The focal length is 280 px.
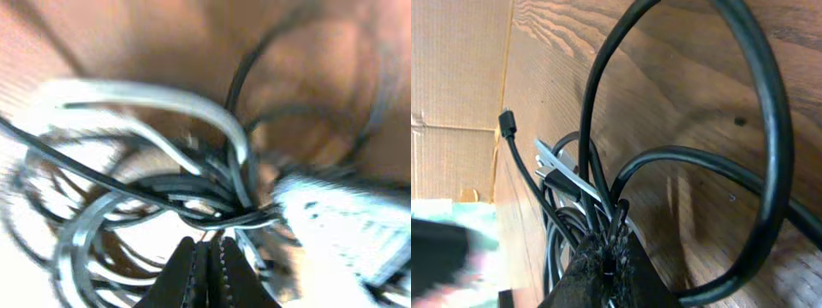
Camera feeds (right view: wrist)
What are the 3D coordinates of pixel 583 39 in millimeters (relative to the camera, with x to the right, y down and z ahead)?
(-26, -90, 216)

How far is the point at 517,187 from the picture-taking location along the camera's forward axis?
0.43 metres

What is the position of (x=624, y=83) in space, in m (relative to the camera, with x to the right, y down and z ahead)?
(0.004, -0.039, 0.157)

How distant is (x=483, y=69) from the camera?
0.62 m

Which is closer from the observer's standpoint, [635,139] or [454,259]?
[454,259]

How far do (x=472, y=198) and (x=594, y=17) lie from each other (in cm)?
70.9

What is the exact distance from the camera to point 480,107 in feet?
2.14

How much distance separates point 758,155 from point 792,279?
35 millimetres

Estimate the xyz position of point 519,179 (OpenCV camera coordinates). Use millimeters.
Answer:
(-150, 40, 421)

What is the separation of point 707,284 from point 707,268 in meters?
0.01

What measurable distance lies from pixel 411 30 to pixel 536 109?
0.41 metres

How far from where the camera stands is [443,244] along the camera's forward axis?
9.9 centimetres

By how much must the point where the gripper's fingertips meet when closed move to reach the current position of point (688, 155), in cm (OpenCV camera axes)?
(3.0, -3.4, 0.5)

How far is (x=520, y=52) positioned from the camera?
0.47 meters

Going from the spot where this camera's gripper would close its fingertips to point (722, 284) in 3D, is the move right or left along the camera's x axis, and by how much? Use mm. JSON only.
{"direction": "right", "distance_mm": 36}

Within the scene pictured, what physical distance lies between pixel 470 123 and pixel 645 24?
25.11 inches

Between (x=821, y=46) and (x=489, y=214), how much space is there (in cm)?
86.2

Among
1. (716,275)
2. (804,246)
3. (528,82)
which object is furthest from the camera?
(528,82)

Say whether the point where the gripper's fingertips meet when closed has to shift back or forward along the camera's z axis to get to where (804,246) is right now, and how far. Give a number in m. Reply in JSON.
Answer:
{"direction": "back", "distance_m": 0.022}

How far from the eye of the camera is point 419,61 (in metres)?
0.56

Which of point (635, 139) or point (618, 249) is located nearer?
point (618, 249)

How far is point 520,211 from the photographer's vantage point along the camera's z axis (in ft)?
1.32

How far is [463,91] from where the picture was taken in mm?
620

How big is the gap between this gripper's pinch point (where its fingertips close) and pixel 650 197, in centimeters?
4.5

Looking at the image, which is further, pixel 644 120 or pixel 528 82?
pixel 528 82

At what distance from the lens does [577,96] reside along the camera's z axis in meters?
0.22

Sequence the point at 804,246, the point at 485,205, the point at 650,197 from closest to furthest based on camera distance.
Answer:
the point at 804,246
the point at 650,197
the point at 485,205
